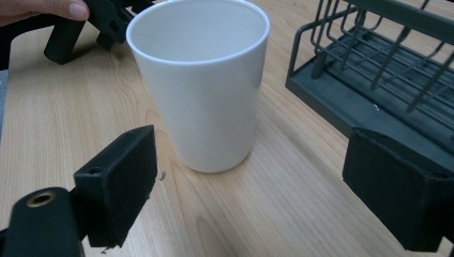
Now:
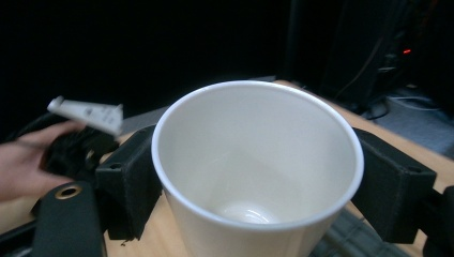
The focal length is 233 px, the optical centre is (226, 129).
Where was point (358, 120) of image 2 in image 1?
out of view
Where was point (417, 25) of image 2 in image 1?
out of view
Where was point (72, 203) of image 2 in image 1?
on the gripper
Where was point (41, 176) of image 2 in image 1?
out of view
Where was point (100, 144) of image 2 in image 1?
out of view
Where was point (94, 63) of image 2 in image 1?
out of view
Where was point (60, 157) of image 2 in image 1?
out of view
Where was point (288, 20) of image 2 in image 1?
out of view
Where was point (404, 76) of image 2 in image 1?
out of view
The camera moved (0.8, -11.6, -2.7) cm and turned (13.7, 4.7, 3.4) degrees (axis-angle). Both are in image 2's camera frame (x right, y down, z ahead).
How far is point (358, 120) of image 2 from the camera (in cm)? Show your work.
Match in image 1: out of view, so can't triangulate
Estimated depth ≈ 46.1 cm
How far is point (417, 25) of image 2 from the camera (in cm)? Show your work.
Match in image 1: out of view, so can't triangulate
Estimated depth ≈ 149.8 cm
